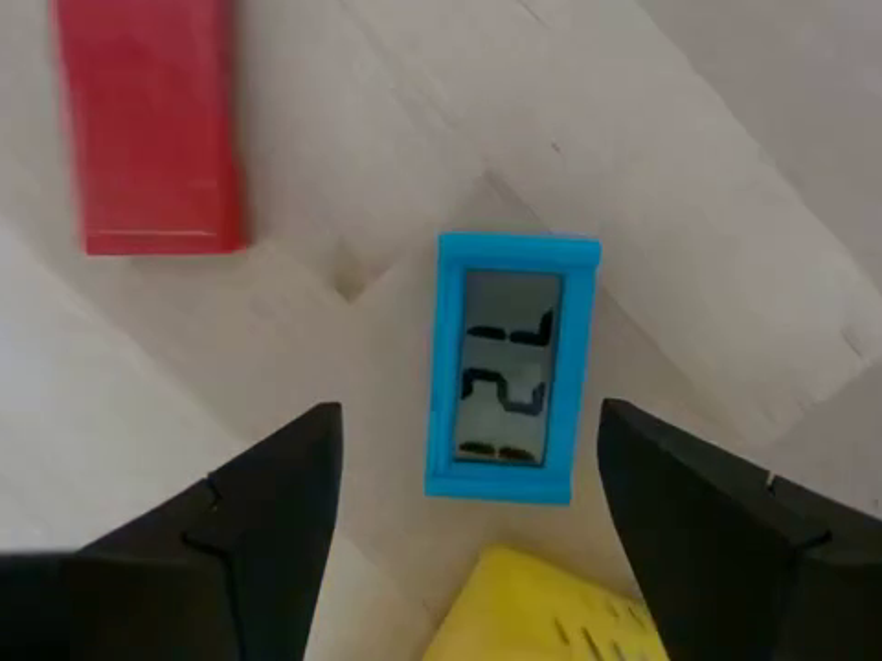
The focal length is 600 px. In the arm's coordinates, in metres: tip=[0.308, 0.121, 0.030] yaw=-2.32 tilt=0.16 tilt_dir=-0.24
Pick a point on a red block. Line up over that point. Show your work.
Red block: at (149, 125)
Where the gripper would land: (476, 377)
Error right in the picture ≈ -0.069 m
Error up in the picture ≈ 0.056 m
Picture right, in the arm's axes = (cos(yaw), sin(yaw)) = (cos(-2.32), sin(-2.32)) = (-0.681, -0.732)
Picture up, in the arm's axes = (-sin(yaw), cos(yaw)) = (0.732, -0.681)
Move = error right * picture right + error up * picture up = -0.069 * (-0.681, -0.732) + 0.056 * (0.732, -0.681) = (0.088, 0.012) m
Goal = tip + move = (0.308, 0.121) + (0.088, 0.012) = (0.396, 0.133) m
Distance to move = sqrt(0.088^2 + 0.012^2) = 0.089 m
Lined up already (within 0.02 m)? 0.089 >= 0.02, so no
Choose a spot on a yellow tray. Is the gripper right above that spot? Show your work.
Yellow tray: at (563, 616)
Where the gripper would land: (476, 377)
Error right in the picture ≈ 0.020 m
Error up in the picture ≈ -0.047 m
Picture right, in the arm's axes = (cos(yaw), sin(yaw)) = (cos(-2.32), sin(-2.32)) = (-0.681, -0.732)
Picture up, in the arm's axes = (-sin(yaw), cos(yaw)) = (0.732, -0.681)
Move = error right * picture right + error up * picture up = 0.020 * (-0.681, -0.732) + (-0.047) * (0.732, -0.681) = (-0.048, 0.017) m
Goal = tip + move = (0.308, 0.121) + (-0.048, 0.017) = (0.260, 0.138) m
Distance to move = sqrt((-0.048)^2 + 0.017^2) = 0.051 m
Lined up (within 0.02 m)? 0.051 >= 0.02, so no
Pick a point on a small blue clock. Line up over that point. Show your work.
Small blue clock: at (509, 364)
Where the gripper would land: (476, 377)
Error right in the picture ≈ 0.008 m
Error up in the picture ≈ 0.003 m
Picture right, in the arm's axes = (cos(yaw), sin(yaw)) = (cos(-2.32), sin(-2.32)) = (-0.681, -0.732)
Picture up, in the arm's axes = (-sin(yaw), cos(yaw)) = (0.732, -0.681)
Move = error right * picture right + error up * picture up = 0.008 * (-0.681, -0.732) + 0.003 * (0.732, -0.681) = (-0.003, -0.008) m
Goal = tip + move = (0.308, 0.121) + (-0.003, -0.008) = (0.305, 0.113) m
Distance to move = sqrt((-0.003)^2 + (-0.008)^2) = 0.009 m
Lined up already (within 0.02 m)? 0.009 < 0.02, so yes
